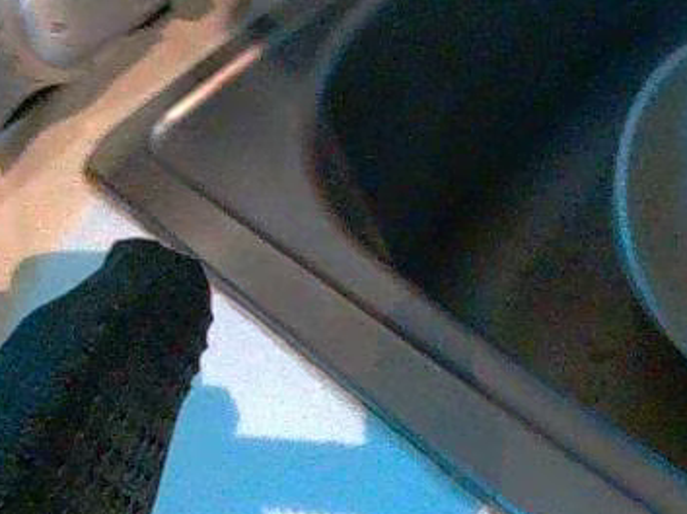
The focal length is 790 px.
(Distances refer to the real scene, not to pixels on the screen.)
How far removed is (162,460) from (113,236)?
0.178 metres

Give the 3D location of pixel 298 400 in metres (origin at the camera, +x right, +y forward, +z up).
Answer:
(-0.011, 0.189, -0.034)

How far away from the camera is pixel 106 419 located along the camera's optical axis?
0.251ft

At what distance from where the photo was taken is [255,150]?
0.833 feet

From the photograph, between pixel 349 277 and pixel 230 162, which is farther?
pixel 230 162

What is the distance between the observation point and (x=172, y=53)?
0.309m

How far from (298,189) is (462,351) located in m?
0.080

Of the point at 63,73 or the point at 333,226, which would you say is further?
the point at 63,73

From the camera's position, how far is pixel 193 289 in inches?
3.94

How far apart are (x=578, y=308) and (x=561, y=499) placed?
0.752ft

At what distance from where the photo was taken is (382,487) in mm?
168

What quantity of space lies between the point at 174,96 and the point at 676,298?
20.8cm

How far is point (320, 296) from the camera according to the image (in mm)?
202

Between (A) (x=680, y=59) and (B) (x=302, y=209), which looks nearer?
(B) (x=302, y=209)

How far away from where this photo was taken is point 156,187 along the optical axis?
0.258 metres

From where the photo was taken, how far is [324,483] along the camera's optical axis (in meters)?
0.174

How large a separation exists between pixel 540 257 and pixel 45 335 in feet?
1.104

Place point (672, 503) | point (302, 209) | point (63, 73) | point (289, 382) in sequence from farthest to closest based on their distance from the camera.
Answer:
point (63, 73) → point (302, 209) → point (289, 382) → point (672, 503)

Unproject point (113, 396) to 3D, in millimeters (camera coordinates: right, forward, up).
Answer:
(-22, 79, -13)

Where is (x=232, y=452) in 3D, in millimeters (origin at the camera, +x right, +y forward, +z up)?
(-26, 188, -46)

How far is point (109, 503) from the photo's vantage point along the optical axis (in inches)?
3.02

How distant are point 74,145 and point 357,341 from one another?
0.527ft

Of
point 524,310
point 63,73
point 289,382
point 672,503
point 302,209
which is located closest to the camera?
point 672,503
